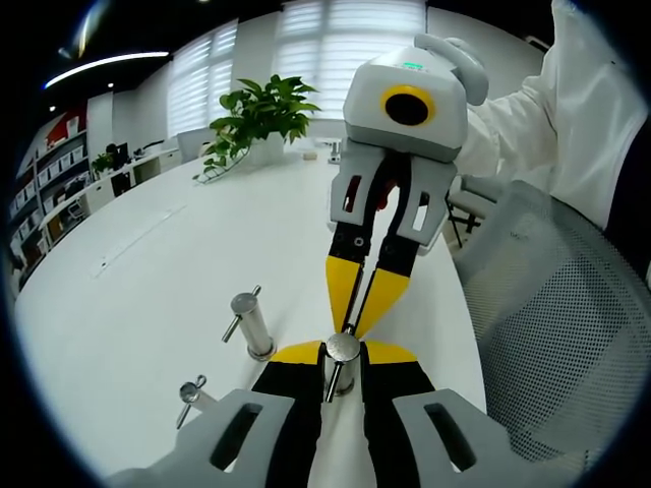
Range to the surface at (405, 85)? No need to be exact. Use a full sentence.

The distance from the camera to the surface at (405, 85) is 8 cm.

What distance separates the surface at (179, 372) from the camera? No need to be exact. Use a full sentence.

The surface at (179, 372) has a depth from the camera of 13 cm.

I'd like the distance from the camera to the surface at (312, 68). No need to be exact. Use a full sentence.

In this image, the depth of the surface at (312, 68) is roughly 177 cm.

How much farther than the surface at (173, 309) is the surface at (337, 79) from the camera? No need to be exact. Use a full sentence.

Along the optical axis, the surface at (337, 79) lies beyond the surface at (173, 309) by 162 cm.

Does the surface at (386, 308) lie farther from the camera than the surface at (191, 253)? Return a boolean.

false

